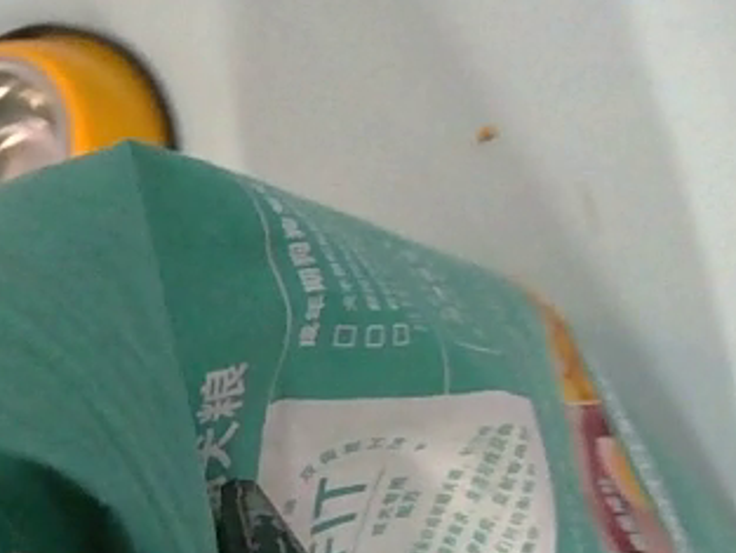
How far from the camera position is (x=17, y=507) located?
9.5 centimetres

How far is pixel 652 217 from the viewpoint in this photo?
17.50 inches

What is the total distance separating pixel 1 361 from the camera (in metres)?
0.103

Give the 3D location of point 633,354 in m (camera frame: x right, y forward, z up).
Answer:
(0.105, 0.432, -0.033)

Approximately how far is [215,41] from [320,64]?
66 millimetres

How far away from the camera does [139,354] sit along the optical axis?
0.115 m

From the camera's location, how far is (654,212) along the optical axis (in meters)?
0.444

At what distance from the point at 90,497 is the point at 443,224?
1.256ft

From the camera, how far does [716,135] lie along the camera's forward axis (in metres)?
0.445

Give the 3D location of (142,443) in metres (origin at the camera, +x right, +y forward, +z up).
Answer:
(-0.024, 0.106, -0.018)

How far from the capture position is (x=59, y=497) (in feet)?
0.322

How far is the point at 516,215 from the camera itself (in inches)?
18.28

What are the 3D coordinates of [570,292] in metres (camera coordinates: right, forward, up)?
(0.082, 0.448, -0.008)

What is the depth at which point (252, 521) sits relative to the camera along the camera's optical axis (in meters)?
0.118
